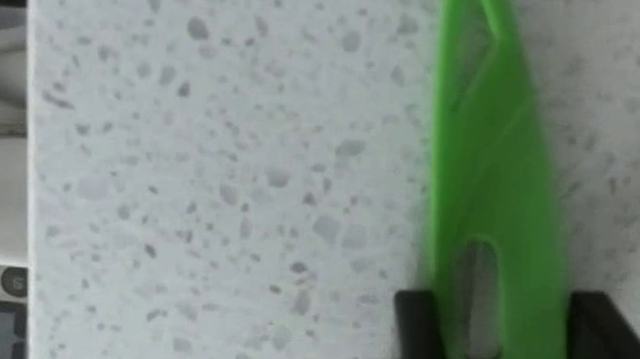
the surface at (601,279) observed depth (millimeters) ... 171
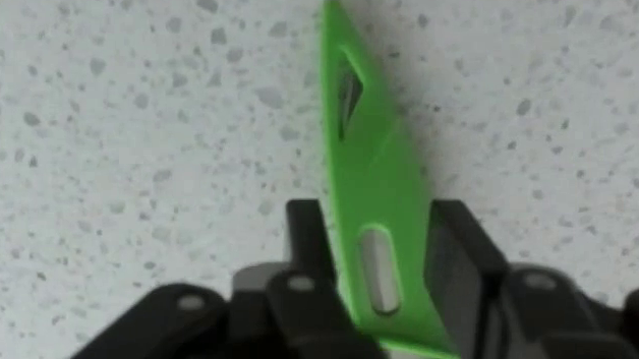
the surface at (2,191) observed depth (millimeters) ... 186
